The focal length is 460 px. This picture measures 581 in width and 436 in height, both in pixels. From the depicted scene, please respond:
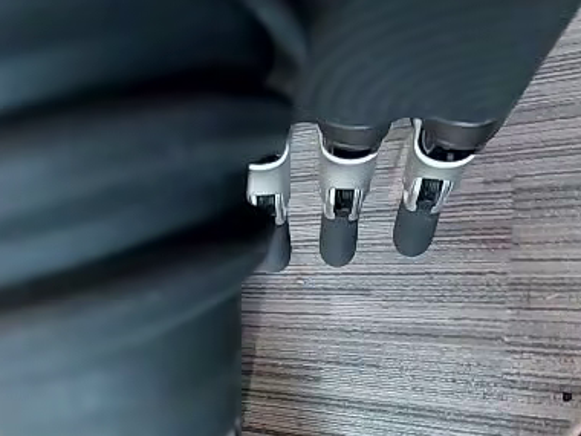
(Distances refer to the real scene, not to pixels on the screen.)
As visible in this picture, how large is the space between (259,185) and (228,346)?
7.9 centimetres

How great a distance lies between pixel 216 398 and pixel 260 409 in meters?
0.601

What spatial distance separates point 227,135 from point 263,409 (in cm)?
61.7

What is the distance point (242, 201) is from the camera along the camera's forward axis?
63 mm

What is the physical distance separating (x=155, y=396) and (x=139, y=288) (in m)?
0.014

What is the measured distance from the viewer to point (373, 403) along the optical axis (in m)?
0.549

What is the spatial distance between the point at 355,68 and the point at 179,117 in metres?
0.034

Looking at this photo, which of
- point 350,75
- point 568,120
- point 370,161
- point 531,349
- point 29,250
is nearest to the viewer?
point 29,250

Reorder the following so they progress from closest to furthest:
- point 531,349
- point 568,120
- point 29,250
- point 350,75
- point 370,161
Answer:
point 29,250
point 350,75
point 370,161
point 531,349
point 568,120

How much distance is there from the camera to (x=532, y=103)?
61.3 centimetres

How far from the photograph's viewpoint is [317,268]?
2.147 ft

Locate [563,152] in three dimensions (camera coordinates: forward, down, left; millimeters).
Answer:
(572, -78, -331)

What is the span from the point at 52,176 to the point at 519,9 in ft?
0.212

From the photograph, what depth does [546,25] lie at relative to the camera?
7.4 centimetres

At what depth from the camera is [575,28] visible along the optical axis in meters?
0.628

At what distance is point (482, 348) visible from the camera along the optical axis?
0.521 m

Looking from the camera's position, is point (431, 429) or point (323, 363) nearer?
point (431, 429)

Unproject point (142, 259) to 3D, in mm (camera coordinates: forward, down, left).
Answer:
(51, 5, 16)

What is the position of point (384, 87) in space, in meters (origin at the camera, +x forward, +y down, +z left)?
(0.078, -0.020, -0.015)

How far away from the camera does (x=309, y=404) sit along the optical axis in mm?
582

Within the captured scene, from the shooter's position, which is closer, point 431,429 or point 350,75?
point 350,75

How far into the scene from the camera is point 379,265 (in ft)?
2.020

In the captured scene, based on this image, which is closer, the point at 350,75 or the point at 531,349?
the point at 350,75
